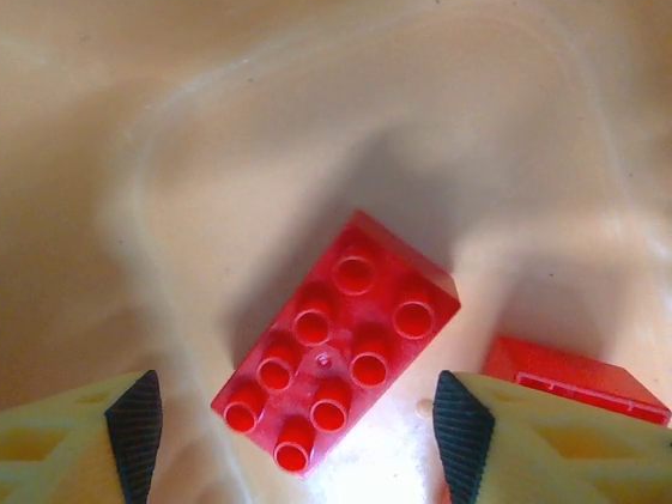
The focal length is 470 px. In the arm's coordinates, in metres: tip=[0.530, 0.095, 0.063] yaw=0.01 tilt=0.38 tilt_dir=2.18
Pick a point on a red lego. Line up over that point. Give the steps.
Red lego: at (337, 342)
Where the gripper would land: (317, 350)
Offset right in the image ~ 0.005 m
Offset up in the image ~ 0.002 m
Image right, in the arm's axes = (cos(yaw), sin(yaw)) = (cos(0.01), sin(0.01)) = (1.000, 0.010)
Image up, in the arm's axes = (-sin(yaw), cos(yaw)) = (-0.010, 1.000)
Move = offset right * image right + offset up * image up = 0.005 * (1.000, 0.010) + 0.002 * (-0.010, 1.000) = (0.005, 0.002) m
New position = tip + move = (0.530, 0.095) + (0.005, 0.002) = (0.535, 0.097) m
Distance to move = sqrt(0.005**2 + 0.002**2) = 0.005 m
Lined up already (within 0.02 m)? 0.005 < 0.02, so yes
